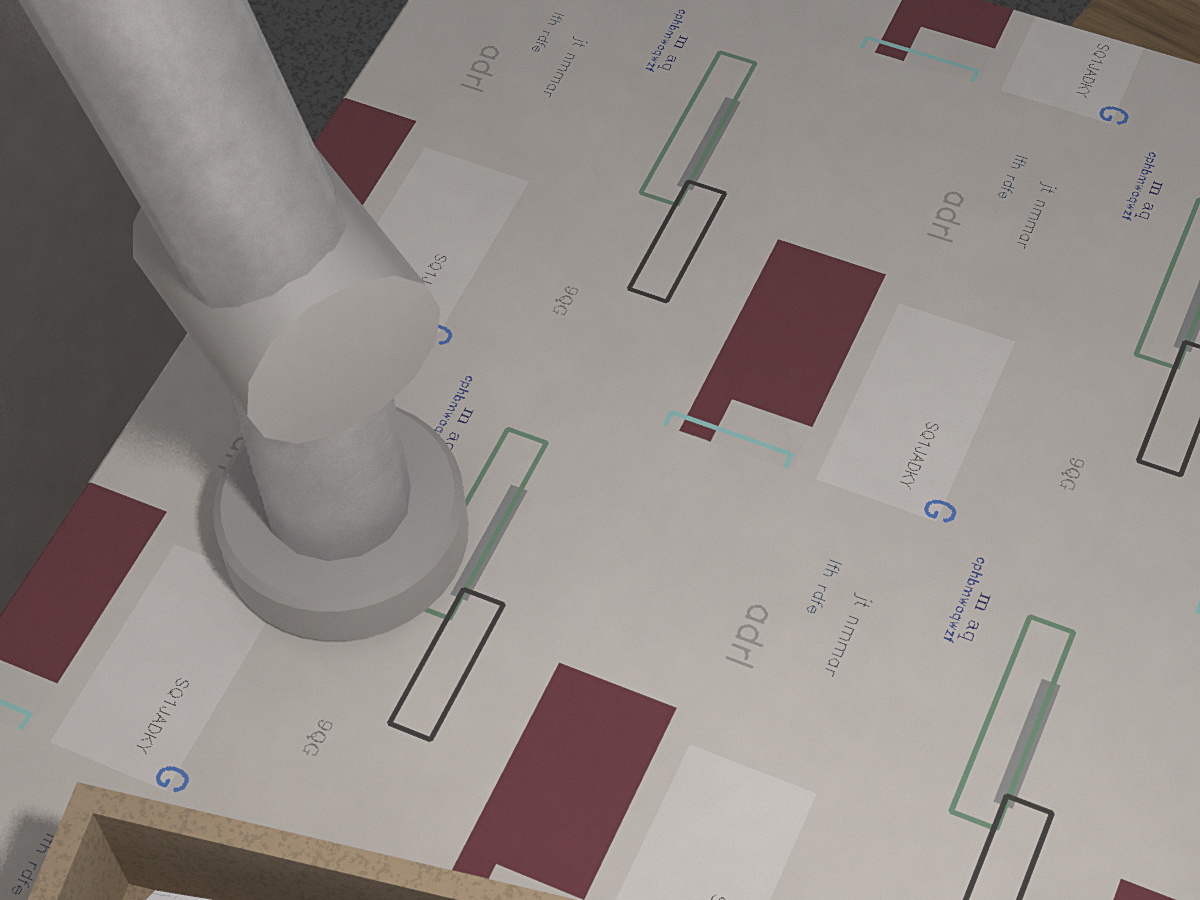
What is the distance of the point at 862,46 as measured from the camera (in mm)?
1284

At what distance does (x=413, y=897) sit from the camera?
3.140 ft

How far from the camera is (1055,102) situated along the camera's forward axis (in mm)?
1258

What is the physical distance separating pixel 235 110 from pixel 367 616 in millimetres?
318

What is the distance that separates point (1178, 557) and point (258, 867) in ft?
1.446

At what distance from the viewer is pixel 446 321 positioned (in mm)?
1195

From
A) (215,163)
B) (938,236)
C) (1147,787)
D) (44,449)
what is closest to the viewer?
(215,163)

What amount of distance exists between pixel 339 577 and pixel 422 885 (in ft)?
0.578

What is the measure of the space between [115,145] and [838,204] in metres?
0.487

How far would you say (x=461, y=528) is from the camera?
110.0 cm

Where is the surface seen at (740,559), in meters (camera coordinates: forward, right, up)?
(1.113, 0.065, -0.051)

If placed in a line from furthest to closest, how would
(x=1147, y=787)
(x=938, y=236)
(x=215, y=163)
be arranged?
(x=938, y=236)
(x=1147, y=787)
(x=215, y=163)

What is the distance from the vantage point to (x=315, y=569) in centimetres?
107.8

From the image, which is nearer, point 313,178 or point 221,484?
point 313,178

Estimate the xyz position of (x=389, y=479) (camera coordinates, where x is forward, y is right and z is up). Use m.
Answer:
(1.057, -0.092, -0.013)

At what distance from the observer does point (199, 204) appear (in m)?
0.857

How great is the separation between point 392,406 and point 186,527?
6.02 inches

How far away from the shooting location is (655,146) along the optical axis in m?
1.252

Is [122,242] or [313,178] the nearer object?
[313,178]

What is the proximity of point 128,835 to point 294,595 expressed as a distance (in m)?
0.140

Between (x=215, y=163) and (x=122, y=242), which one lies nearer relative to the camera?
(x=215, y=163)

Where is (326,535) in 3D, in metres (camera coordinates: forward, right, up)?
(1.063, -0.121, -0.038)

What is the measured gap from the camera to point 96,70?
0.790 meters
